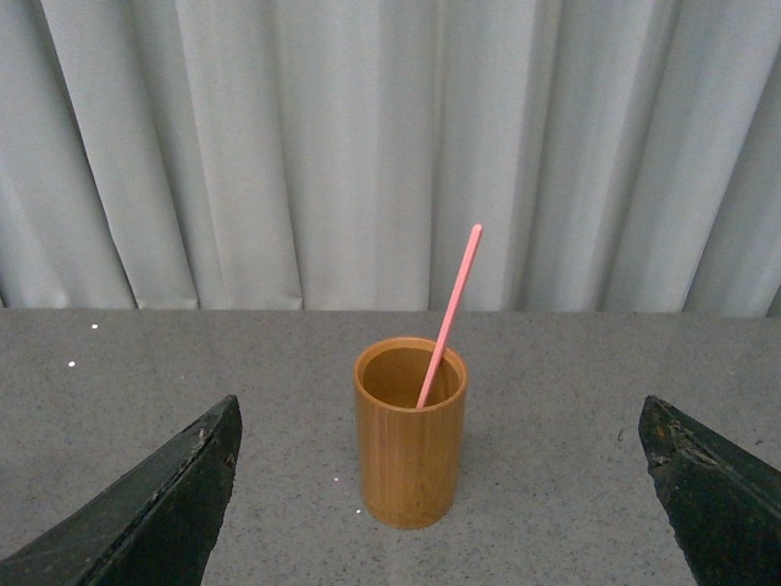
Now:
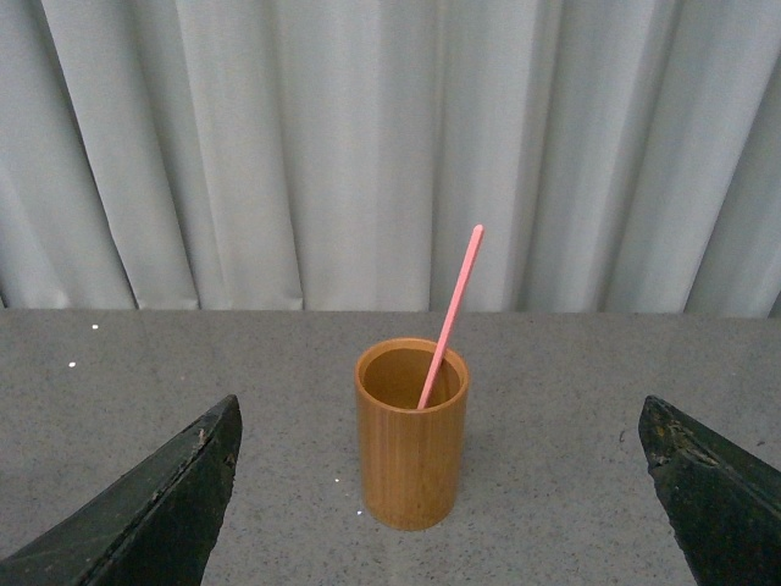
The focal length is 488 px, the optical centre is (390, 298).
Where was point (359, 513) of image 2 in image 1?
[358, 512]
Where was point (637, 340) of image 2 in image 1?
[636, 339]
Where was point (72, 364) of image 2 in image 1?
[72, 363]
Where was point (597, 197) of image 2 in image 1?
[596, 196]
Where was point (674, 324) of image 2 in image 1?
[672, 323]
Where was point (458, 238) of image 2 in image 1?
[457, 238]
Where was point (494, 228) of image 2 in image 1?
[493, 228]
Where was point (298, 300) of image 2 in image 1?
[297, 300]
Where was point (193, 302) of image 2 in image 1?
[192, 301]
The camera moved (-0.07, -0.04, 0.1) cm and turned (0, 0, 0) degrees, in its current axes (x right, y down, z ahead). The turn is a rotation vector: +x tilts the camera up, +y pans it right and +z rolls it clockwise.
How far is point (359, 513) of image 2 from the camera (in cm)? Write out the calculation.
In image 1: (358, 512)
Lens distortion: small
With the camera's turn undone = (358, 512) rotated by (0, 0, 0) degrees = (358, 512)
Disparity in x = 358 − 359 = -1 px, too small to triangulate
Depth by eye ≈ 39.5 cm
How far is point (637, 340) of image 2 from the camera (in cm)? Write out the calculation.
In image 1: (636, 339)
Lens distortion: small
With the camera's turn undone = (636, 339) rotated by (0, 0, 0) degrees = (636, 339)
Disparity in x = 636 − 637 = -1 px, too small to triangulate
Depth by eye ≈ 60.3 cm
